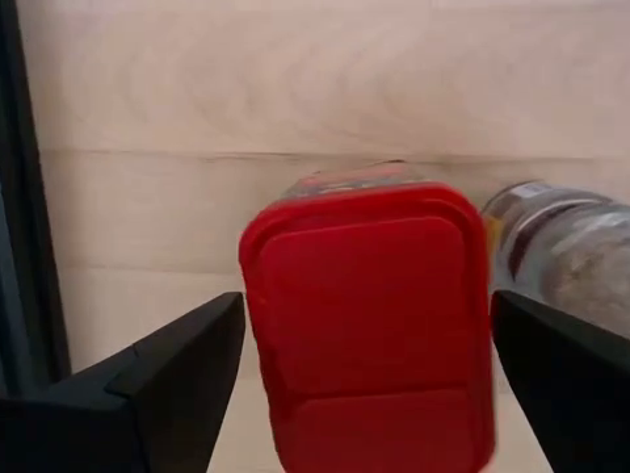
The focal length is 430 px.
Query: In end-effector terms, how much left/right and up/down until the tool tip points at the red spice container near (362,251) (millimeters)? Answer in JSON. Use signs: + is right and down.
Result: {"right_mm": -3, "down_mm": -28}
